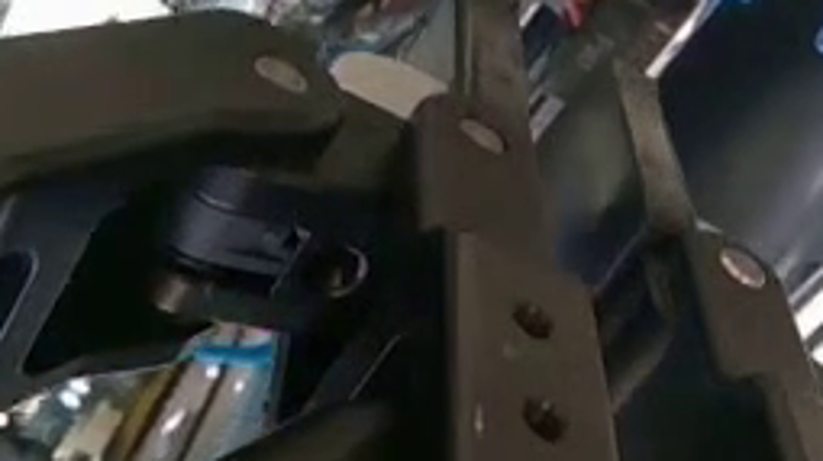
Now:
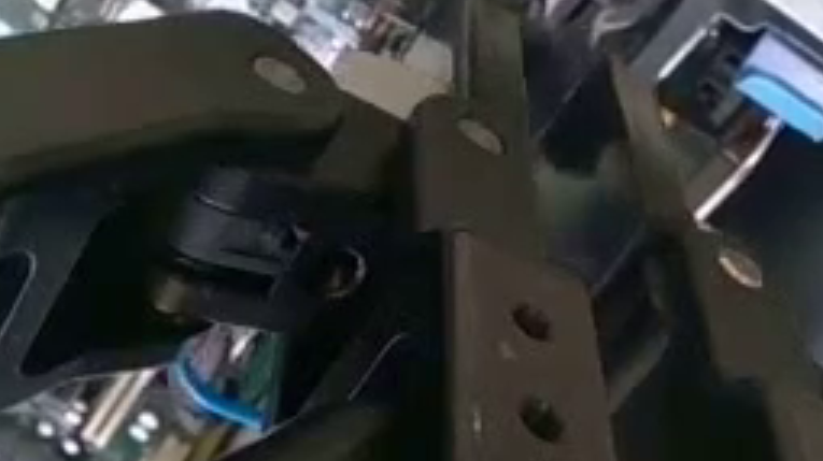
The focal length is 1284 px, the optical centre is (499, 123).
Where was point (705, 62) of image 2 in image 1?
out of view
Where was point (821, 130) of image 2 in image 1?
out of view
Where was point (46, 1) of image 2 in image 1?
out of view
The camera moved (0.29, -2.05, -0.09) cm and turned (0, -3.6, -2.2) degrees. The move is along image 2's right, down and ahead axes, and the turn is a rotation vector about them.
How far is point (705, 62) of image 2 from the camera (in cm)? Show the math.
Same point in image 1: out of view, so can't triangulate
Estimated depth ≈ 21.0 cm
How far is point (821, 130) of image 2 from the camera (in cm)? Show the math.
Same point in image 1: out of view, so can't triangulate
Estimated depth ≈ 19.8 cm
